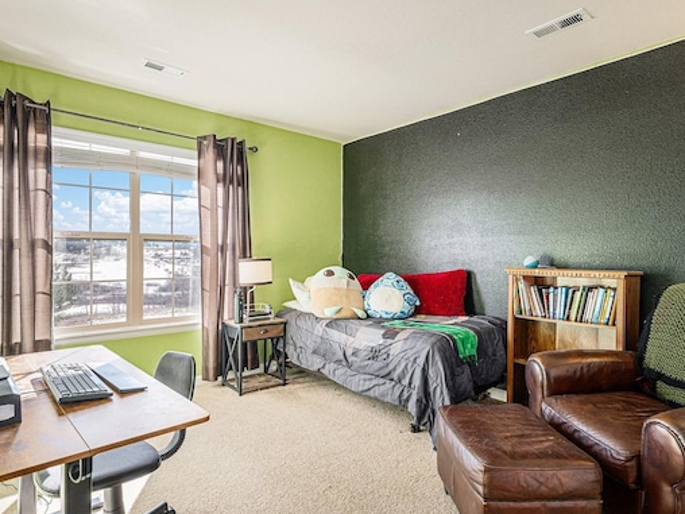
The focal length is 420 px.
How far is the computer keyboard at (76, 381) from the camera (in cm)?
144.0
